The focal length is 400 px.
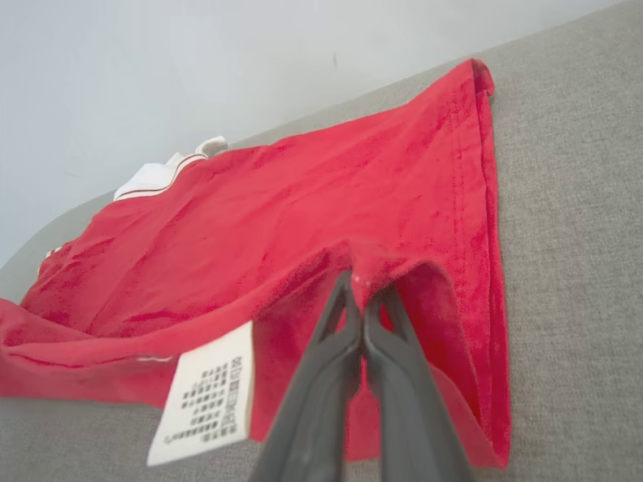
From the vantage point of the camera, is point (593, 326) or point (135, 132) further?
point (135, 132)

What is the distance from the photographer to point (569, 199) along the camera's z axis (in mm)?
172

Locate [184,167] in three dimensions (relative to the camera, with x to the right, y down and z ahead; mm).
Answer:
(-136, -74, 433)

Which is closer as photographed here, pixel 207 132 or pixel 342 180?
pixel 342 180

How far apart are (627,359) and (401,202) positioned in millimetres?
138

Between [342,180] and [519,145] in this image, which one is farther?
[342,180]

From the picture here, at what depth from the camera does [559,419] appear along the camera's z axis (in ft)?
0.39

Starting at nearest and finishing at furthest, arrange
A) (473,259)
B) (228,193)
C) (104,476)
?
1. (473,259)
2. (104,476)
3. (228,193)

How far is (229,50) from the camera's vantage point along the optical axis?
571mm

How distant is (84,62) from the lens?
25.26 inches

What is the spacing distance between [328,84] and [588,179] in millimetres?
443

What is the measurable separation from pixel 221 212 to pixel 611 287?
0.28 m

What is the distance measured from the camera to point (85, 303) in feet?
1.14

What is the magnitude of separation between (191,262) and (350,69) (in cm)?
36.2

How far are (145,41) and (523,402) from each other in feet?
2.13

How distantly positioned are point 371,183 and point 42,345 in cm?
20.0

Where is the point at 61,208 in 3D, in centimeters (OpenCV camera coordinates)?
(-52.3, -6.4, 88.3)

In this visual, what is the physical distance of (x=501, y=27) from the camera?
0.46 m

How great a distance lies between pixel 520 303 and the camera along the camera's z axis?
151mm

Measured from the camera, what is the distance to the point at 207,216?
350mm

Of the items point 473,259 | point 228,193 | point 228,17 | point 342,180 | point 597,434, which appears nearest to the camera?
point 597,434

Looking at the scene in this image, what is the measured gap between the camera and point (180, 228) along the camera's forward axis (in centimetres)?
36.2

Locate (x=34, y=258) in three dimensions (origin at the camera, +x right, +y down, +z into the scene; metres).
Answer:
(-0.374, 0.025, 0.569)
